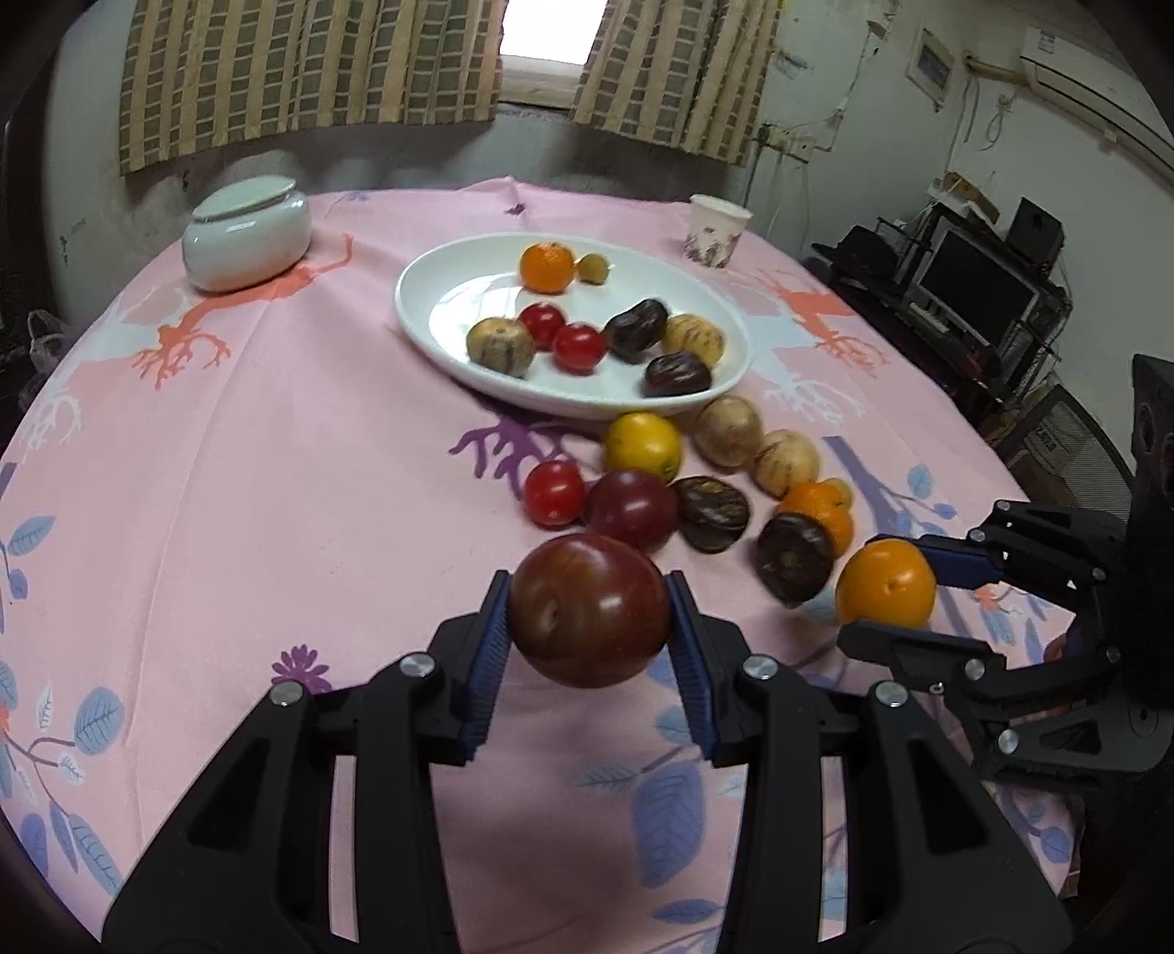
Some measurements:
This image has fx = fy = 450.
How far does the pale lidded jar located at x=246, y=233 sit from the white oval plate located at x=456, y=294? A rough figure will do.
It comes to 0.21 metres.

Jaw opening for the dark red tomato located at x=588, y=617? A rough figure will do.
I'd put it at 0.04 metres.

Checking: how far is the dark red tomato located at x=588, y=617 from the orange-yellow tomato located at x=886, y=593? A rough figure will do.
Somewhere around 0.10 metres.

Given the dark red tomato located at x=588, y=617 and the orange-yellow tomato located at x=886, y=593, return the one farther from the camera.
It would be the orange-yellow tomato.

